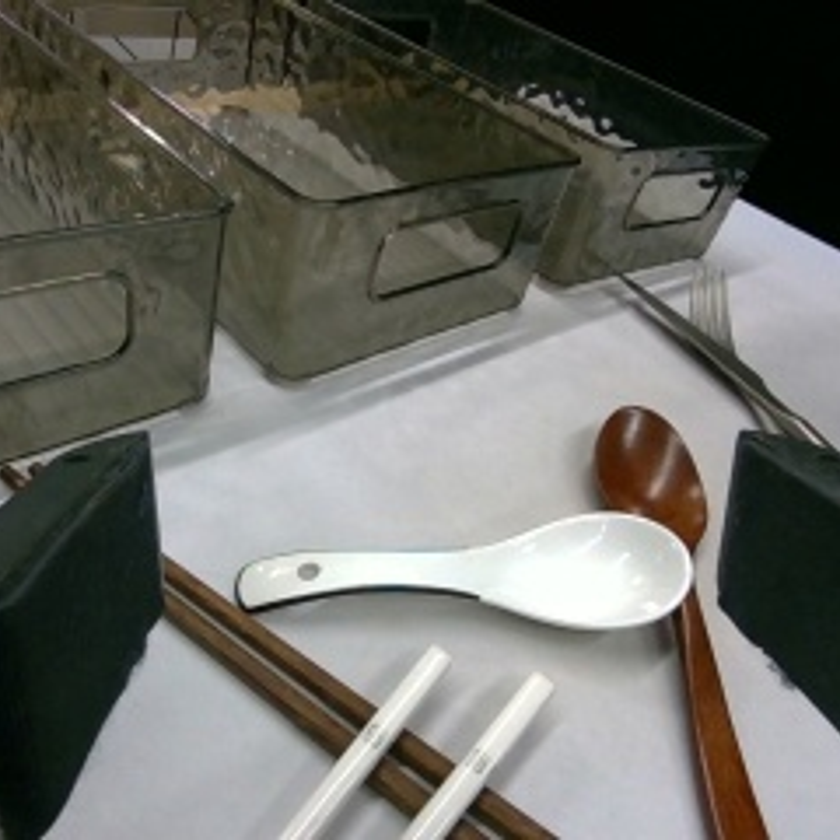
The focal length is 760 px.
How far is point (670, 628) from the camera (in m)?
0.240
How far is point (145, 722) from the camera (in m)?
0.183
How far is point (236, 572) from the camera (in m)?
0.222
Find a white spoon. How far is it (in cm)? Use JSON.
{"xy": [589, 572], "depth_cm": 24.0}
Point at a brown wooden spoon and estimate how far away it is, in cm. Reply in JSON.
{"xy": [645, 474], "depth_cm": 26.8}
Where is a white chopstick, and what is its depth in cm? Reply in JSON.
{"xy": [369, 747], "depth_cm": 18.3}
